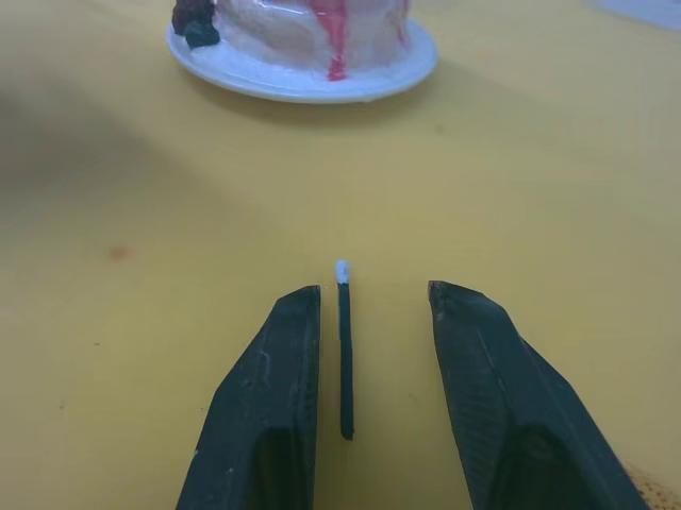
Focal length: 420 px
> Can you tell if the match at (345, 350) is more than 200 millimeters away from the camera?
No
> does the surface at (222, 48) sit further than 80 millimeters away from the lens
Yes
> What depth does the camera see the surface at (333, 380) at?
93 millimeters
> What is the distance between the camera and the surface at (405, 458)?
82 millimeters
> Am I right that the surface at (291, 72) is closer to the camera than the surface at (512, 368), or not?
No
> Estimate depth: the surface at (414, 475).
79 millimeters
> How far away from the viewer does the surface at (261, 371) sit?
68 millimeters
